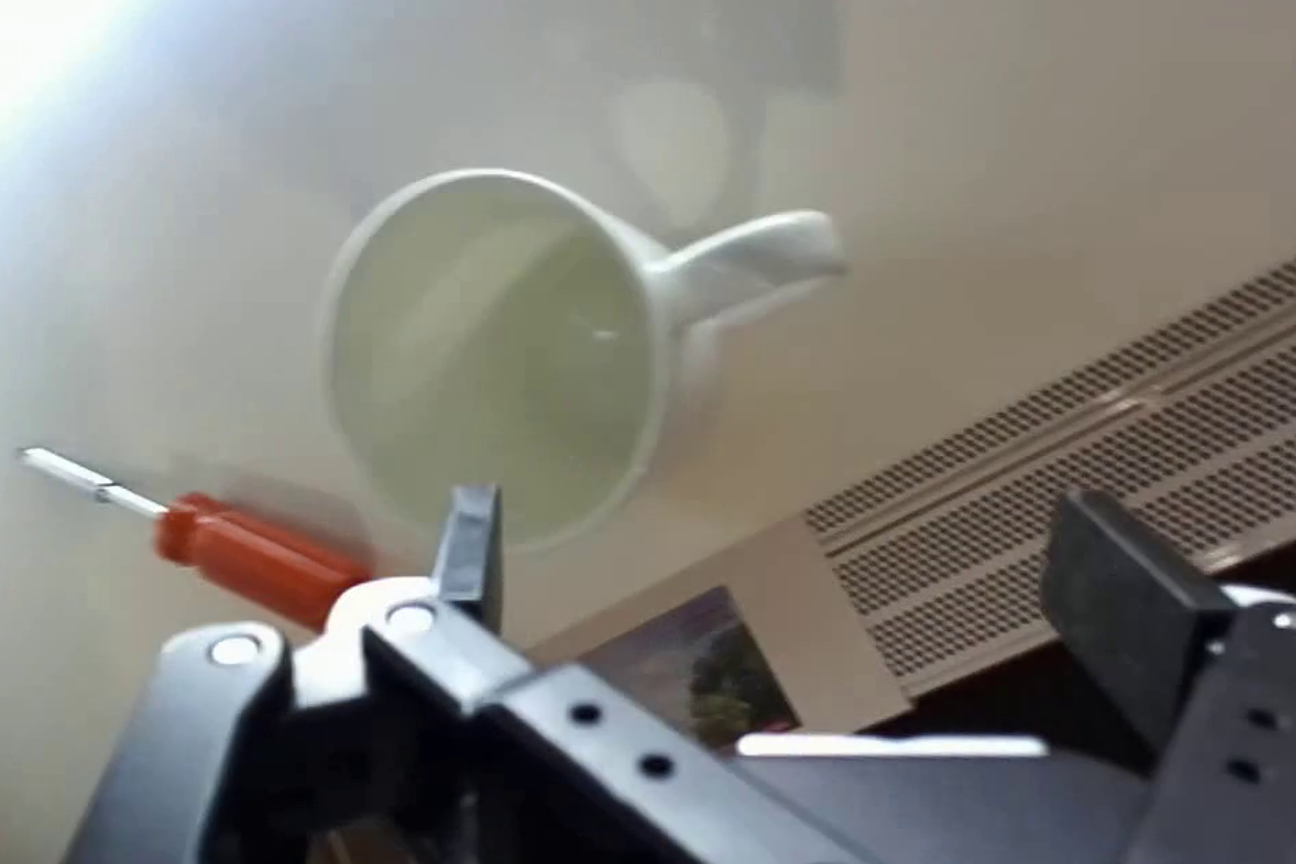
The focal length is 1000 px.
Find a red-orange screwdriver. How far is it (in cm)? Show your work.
Pixel: (259, 560)
Edges: (173, 560), (203, 494)
Span in pixels = sqrt((203 - 173)^2 + (560 - 494)^2) = 72 px
Real span: about 2.7 cm
Distance = focal length * real span / span in pixels = 1000 * 2.7 / 72 = 37.5 cm
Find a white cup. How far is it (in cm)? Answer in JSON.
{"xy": [520, 316], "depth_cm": 32.0}
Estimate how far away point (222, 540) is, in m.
0.36
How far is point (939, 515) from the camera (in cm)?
45.6
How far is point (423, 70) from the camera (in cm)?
35.4
